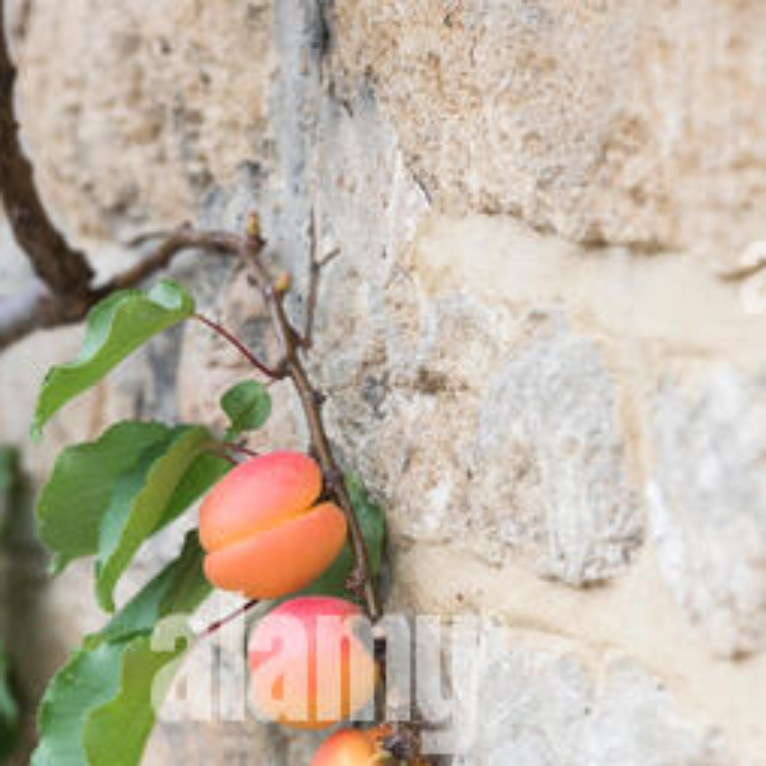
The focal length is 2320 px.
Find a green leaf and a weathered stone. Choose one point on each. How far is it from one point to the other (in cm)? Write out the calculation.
Green leaf: pixel (107, 731), depth ≈ 73.6 cm
Weathered stone: pixel (556, 462), depth ≈ 69.7 cm
Offset across the image ≈ 16.0 cm
Depth offset = 73.6 - 69.7 = 3.9 cm
Distance = sqrt(offset across the image^2 + depth offset^2) = sqrt(16.0^2 + 3.9^2) = 16.5 cm
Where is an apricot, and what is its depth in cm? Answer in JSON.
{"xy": [269, 526], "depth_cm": 73.4}
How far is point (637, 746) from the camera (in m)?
0.680
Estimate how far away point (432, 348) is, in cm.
74.6
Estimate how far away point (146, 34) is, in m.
0.873
